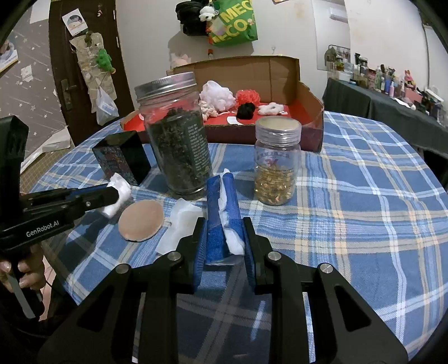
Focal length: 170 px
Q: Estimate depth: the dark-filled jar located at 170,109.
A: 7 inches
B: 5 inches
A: B
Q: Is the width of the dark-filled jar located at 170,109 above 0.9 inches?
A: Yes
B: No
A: A
